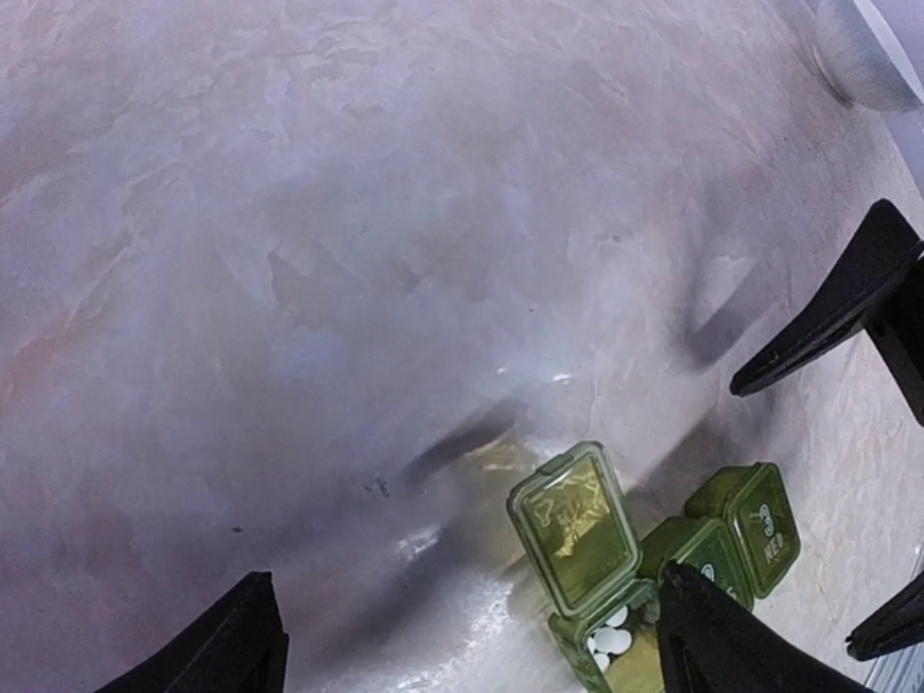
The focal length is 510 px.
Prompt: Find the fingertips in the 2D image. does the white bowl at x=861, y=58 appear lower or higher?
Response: Higher

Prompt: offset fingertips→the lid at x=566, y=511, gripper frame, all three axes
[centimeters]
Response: Right by 2.3 centimeters, then up by 0.4 centimeters, then forward by 2.1 centimeters

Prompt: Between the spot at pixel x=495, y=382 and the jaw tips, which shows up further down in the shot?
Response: The jaw tips

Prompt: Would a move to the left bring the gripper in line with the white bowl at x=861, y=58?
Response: No

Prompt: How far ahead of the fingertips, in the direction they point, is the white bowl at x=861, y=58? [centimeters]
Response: 24.4 centimeters

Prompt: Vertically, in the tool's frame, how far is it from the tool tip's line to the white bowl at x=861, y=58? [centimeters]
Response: Up by 16.5 centimeters

